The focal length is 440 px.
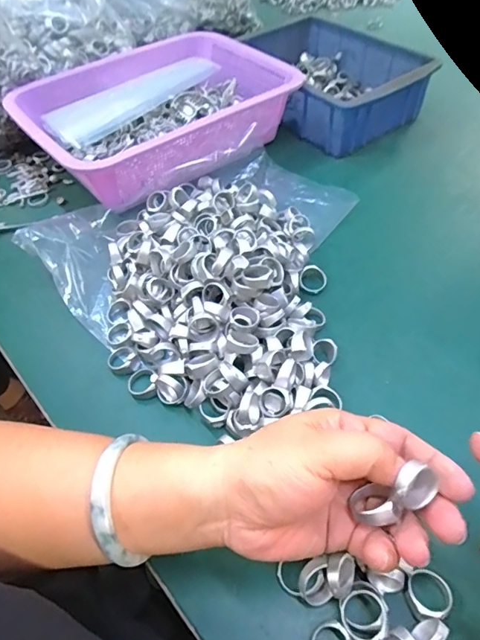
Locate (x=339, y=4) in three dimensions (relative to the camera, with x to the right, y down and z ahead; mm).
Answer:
(192, -607, 868)

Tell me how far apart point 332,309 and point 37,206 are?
362 mm

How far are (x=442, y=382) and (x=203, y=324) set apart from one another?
0.197m

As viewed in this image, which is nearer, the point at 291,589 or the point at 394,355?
the point at 291,589

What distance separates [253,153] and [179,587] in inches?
18.55

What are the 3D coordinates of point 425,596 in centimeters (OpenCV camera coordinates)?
(10.8, 16.1, 25.6)

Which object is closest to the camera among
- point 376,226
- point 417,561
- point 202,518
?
point 417,561

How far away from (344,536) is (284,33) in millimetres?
697

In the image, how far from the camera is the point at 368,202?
1.624 ft

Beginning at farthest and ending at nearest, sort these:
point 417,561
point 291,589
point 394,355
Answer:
point 394,355
point 291,589
point 417,561

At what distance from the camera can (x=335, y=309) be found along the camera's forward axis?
402 mm

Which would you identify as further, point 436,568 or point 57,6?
point 57,6

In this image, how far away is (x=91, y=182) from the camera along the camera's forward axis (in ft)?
1.439

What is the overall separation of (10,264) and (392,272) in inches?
15.03

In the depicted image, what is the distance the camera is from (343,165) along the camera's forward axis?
55.2cm

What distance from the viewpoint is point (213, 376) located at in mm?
335

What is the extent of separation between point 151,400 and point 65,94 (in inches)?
16.87

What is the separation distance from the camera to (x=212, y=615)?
0.259 m

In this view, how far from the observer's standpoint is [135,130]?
0.554m

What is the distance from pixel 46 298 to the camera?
1.392 ft

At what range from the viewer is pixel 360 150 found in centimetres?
56.6

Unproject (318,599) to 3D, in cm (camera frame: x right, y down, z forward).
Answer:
(4.6, 16.3, 25.7)
